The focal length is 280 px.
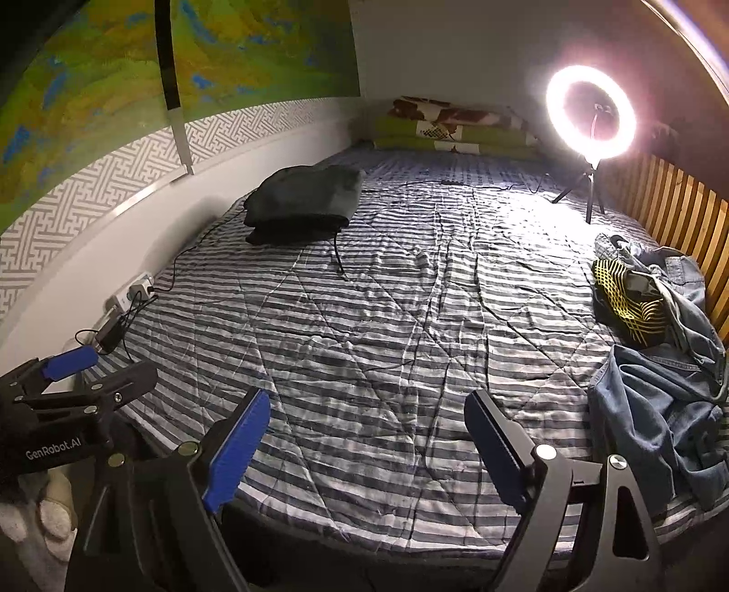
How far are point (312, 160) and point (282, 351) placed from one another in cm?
126.0

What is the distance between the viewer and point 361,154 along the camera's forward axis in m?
1.368

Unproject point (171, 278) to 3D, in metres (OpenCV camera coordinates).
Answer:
(-0.497, -0.095, 0.596)

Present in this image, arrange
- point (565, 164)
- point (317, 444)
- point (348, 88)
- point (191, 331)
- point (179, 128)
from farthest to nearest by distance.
point (348, 88) → point (565, 164) → point (179, 128) → point (191, 331) → point (317, 444)

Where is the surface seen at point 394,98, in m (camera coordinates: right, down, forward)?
(0.203, -1.453, 1.470)

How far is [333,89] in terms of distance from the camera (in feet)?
3.921

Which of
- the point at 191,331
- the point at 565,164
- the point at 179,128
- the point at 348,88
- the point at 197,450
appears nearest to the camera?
the point at 197,450

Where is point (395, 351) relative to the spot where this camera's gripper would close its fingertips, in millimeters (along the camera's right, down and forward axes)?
(37, 9, 219)

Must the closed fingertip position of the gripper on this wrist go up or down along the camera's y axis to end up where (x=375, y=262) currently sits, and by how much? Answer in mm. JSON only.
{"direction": "up", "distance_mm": 131}

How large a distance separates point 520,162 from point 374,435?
1418mm

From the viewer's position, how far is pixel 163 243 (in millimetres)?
644

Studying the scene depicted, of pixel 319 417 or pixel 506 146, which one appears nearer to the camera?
pixel 319 417

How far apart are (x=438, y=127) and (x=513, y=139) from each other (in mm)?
406

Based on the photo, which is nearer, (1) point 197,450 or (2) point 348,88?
(1) point 197,450

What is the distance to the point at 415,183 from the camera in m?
0.831

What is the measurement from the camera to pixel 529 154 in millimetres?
1114

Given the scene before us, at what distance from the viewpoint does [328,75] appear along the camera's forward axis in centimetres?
109.5

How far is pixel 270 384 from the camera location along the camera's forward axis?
0.332 meters

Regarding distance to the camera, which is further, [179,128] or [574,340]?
[179,128]

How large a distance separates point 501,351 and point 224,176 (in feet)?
3.158

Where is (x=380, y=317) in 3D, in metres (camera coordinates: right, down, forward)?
(0.022, 0.003, 0.397)

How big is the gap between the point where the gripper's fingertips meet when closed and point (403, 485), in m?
0.158

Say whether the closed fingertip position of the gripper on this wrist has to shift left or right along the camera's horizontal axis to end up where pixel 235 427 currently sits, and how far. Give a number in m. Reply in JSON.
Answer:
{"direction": "left", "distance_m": 0.045}

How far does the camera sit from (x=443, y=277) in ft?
1.469

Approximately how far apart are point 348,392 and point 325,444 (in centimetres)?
6.7

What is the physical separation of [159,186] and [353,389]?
0.717 m

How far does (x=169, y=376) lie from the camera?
1.160 feet
